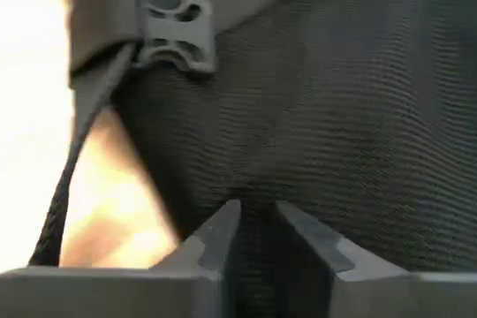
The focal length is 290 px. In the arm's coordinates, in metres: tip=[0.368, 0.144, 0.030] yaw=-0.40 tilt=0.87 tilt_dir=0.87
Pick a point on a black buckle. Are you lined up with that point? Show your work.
Black buckle: at (171, 35)
Where the gripper would land if lowered straight down: (247, 211)
Offset right in the image ~ -0.037 m
Offset up in the image ~ 0.070 m
Image right, in the arm's axes = (cos(yaw), sin(yaw)) = (cos(-0.40), sin(-0.40)) = (0.921, -0.389)
Image up, in the arm's axes = (-sin(yaw), cos(yaw)) = (0.389, 0.921)
Move = offset right * image right + offset up * image up = -0.037 * (0.921, -0.389) + 0.070 * (0.389, 0.921) = (-0.007, 0.079) m
Goal = tip + move = (0.368, 0.144) + (-0.007, 0.079) = (0.361, 0.223) m
Length of the move = sqrt((-0.007)**2 + 0.079**2) = 0.079 m
Lined up (within 0.02 m)? 0.079 >= 0.02, so no
